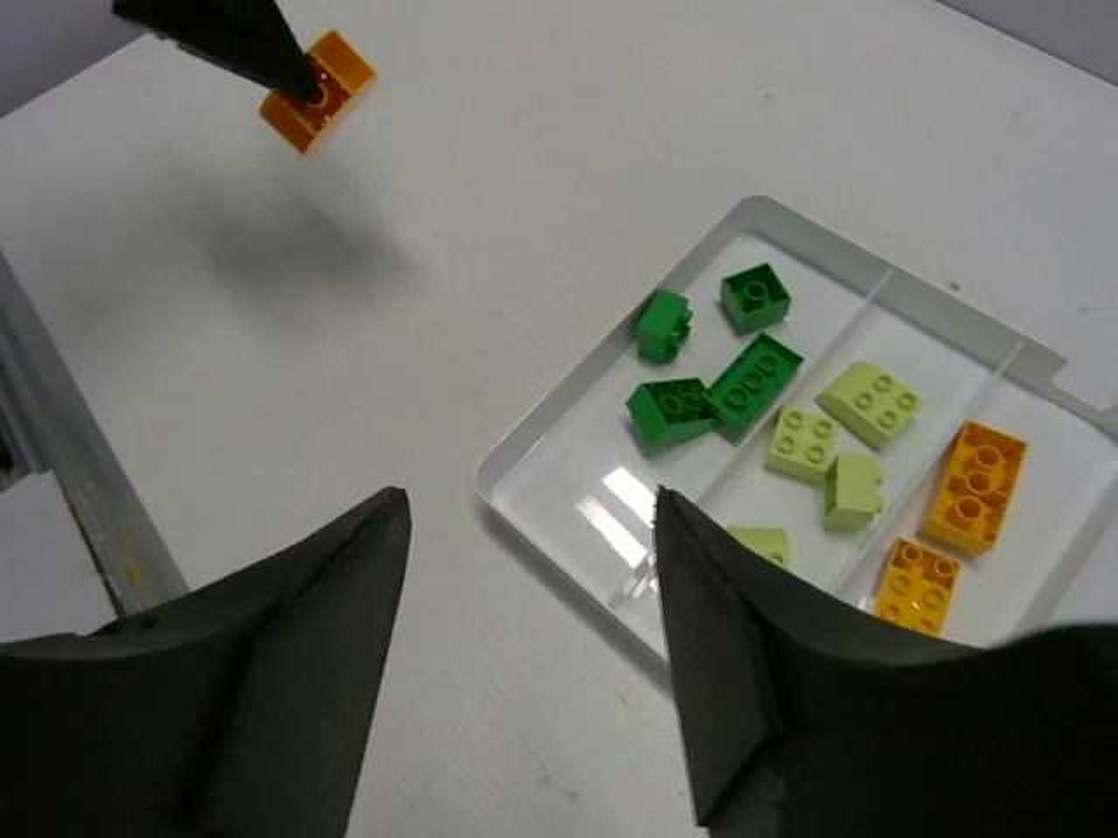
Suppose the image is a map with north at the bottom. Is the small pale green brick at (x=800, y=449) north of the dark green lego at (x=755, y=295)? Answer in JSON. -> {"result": "yes"}
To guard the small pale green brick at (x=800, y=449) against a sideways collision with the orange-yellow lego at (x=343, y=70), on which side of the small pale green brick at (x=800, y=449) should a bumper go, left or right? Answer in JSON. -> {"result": "left"}
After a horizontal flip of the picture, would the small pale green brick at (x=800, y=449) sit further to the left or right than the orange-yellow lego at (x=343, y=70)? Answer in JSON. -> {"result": "left"}
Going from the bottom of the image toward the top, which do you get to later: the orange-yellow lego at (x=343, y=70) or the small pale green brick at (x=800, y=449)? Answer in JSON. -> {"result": "the orange-yellow lego"}
